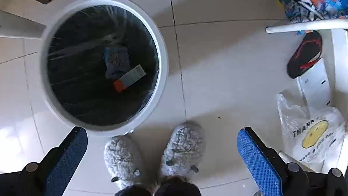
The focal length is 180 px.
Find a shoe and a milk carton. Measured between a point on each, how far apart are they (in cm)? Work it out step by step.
Shoe: pixel (304, 54), depth ≈ 51.9 cm
Milk carton: pixel (130, 78), depth ≈ 46.1 cm
Offset across the image ≈ 63.4 cm
Depth offset = 51.9 - 46.1 = 5.8 cm
Total distance = √(offset across the image² + depth offset²) = √(63.4² + 5.8²) = 63.7 cm
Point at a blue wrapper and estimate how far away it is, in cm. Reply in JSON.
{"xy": [117, 58], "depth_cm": 47.9}
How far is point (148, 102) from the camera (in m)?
0.292
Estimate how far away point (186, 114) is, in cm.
56.6
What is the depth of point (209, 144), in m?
0.572
